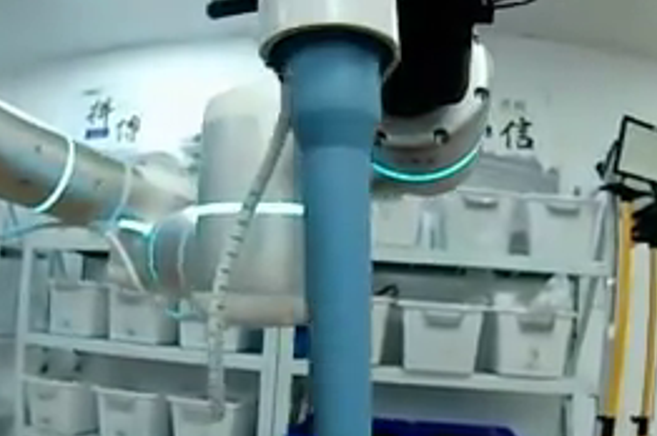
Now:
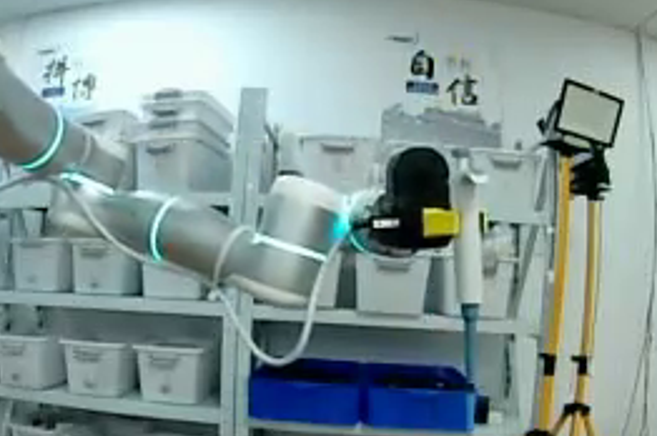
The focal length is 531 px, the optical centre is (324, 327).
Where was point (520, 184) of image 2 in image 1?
[578, 232]
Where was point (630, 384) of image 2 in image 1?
out of view
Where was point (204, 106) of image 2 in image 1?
hidden
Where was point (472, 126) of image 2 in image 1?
[527, 171]
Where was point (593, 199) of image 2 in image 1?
[655, 246]
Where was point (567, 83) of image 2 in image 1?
[627, 121]
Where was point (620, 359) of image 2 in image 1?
out of view
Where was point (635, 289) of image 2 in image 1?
out of view
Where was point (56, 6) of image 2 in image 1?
[100, 46]
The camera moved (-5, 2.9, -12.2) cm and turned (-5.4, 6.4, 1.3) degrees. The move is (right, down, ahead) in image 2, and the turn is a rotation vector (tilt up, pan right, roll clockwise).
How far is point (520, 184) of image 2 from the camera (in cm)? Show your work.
Same point in image 1: (578, 232)
Lens distortion: too large to triangulate
Depth by eye ≈ 187.6 cm
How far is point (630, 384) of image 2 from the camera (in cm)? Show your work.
Same point in image 1: out of view, so can't triangulate
Depth by eye ≈ 243.4 cm
